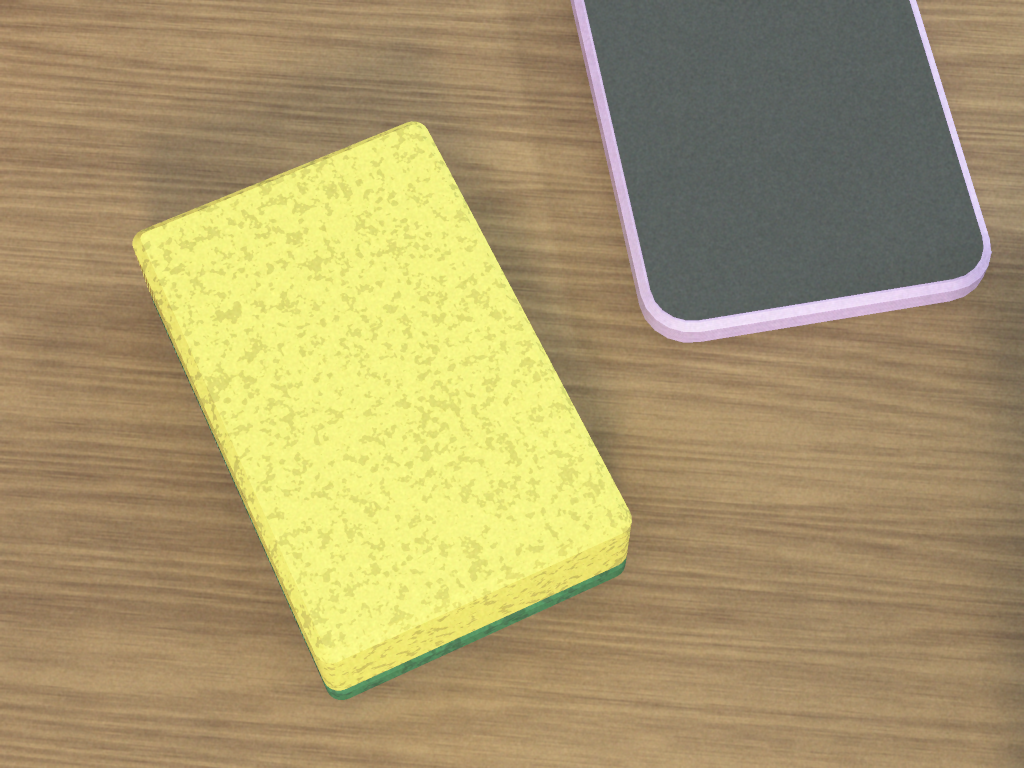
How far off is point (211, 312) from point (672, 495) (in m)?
0.10

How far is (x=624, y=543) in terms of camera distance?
394 mm

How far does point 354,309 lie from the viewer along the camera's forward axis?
405 mm

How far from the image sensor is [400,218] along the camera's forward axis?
41.3 cm

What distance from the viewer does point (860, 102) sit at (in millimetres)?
448

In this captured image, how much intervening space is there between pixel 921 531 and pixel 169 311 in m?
0.16

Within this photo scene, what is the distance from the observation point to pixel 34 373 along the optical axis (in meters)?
0.43

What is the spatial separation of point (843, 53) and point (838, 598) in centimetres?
12.4

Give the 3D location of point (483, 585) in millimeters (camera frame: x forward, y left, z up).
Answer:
(382, 5, -38)

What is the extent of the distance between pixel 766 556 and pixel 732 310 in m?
0.05

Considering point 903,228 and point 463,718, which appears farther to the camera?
point 903,228

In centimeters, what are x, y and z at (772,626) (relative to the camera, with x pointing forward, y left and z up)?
(40.7, -5.2, -4.8)

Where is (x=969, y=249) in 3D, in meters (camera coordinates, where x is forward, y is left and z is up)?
(0.433, -0.097, 0.029)

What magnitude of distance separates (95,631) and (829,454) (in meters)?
0.15

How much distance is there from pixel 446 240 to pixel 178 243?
2.13 inches

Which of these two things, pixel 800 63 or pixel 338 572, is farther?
pixel 800 63

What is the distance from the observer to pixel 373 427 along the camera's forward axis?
394 millimetres

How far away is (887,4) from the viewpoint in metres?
0.46

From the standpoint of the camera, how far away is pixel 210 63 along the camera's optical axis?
462mm

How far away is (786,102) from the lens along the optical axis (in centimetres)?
44.8
